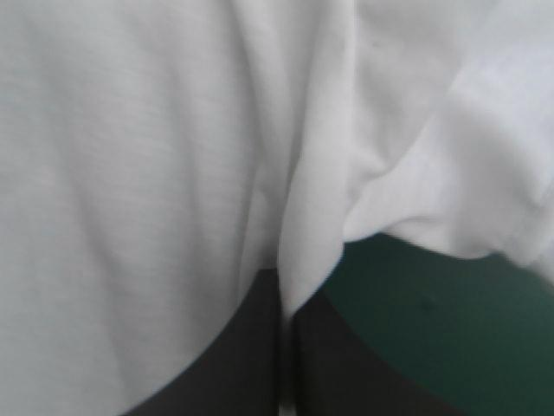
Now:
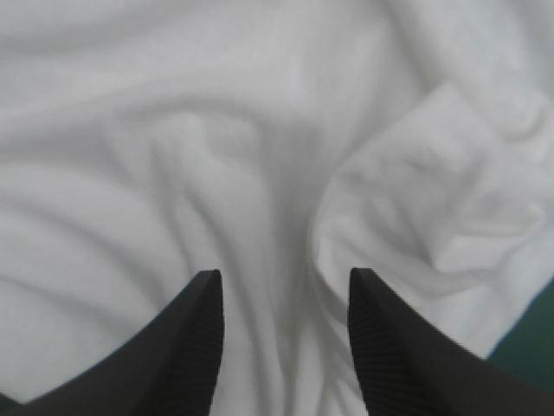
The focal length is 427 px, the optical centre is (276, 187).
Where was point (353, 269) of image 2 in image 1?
on the gripper
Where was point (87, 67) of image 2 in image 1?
out of view
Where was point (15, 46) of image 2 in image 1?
out of view
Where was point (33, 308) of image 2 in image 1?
out of view
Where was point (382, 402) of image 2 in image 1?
on the gripper
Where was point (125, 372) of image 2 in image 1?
on the gripper
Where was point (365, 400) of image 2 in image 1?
on the gripper
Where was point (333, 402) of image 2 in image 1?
out of view
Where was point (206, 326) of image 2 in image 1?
on the gripper
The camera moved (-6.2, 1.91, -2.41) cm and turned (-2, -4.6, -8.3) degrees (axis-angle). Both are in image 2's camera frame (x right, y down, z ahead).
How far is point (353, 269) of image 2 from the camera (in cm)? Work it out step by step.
In image 1: it moves with the camera, so can't triangulate
Depth ≈ 11.9 cm
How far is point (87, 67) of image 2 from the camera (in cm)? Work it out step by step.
In image 1: out of view, so can't triangulate
Depth ≈ 17.6 cm
